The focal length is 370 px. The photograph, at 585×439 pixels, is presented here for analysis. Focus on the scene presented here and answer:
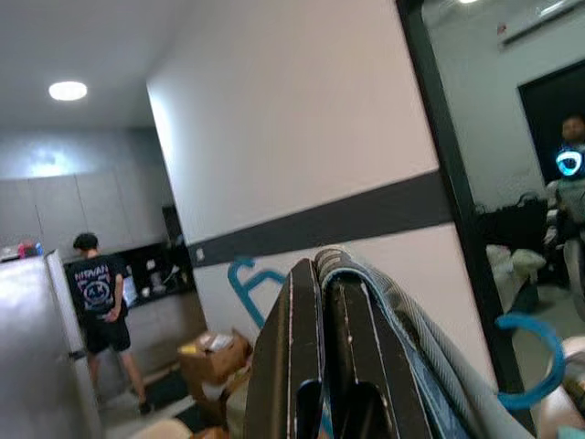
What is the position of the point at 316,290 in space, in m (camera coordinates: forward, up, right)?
(0.083, -0.016, 0.005)

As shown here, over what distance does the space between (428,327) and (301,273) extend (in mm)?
37

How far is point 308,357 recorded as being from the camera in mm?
66

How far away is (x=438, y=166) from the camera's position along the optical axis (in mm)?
1080

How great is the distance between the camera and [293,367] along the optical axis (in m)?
0.07

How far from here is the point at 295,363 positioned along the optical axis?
0.214 ft

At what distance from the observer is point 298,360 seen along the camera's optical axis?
66mm

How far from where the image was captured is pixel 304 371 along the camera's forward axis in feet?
0.21

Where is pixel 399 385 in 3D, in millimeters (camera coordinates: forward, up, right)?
(64, -29, 18)

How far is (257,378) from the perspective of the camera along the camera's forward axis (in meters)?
0.07

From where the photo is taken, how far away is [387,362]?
0.07 meters

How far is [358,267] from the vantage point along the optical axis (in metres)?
0.09

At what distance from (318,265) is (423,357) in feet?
0.11

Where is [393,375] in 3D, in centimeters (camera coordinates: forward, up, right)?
(6.6, -2.8, 1.7)
